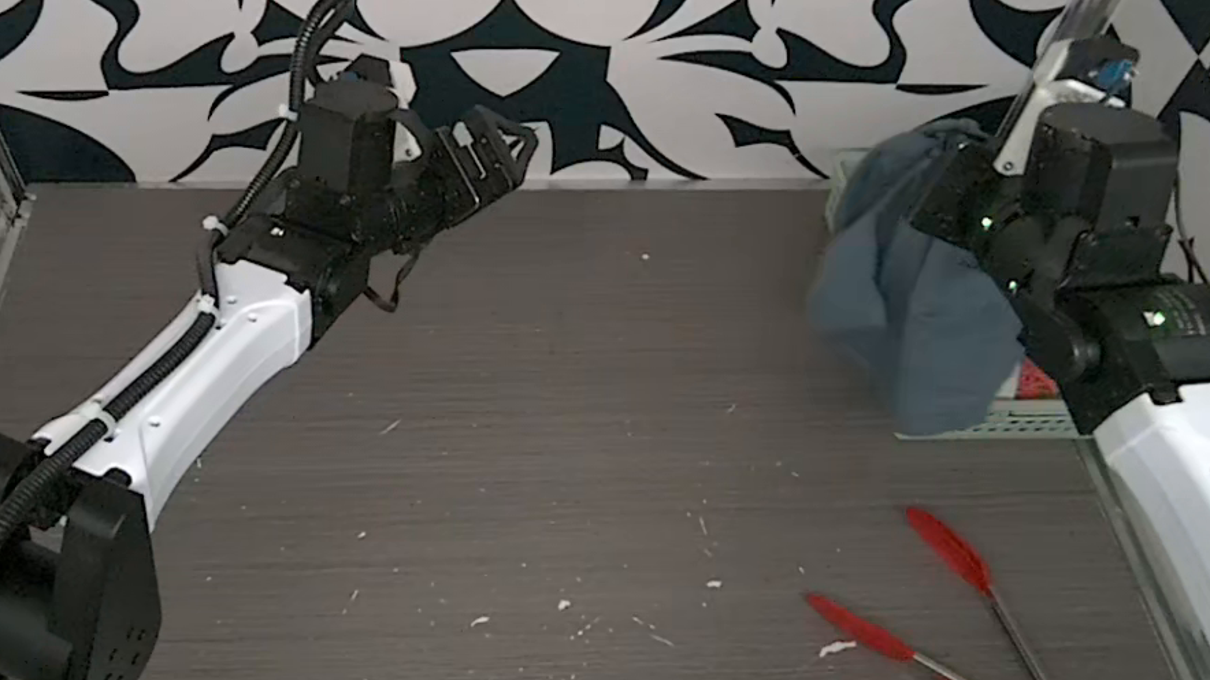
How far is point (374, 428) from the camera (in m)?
1.024
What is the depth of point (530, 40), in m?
1.128
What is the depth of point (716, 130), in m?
1.228
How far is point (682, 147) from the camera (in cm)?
125.6
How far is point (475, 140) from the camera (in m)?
0.764
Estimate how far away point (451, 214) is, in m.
0.777
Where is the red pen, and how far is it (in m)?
(957, 553), 0.927 m
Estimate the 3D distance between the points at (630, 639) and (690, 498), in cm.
15.1
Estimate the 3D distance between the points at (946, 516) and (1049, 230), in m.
0.472
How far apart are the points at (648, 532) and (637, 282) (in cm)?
31.3
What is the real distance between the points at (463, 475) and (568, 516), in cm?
10.8
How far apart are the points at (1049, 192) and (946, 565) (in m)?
0.502
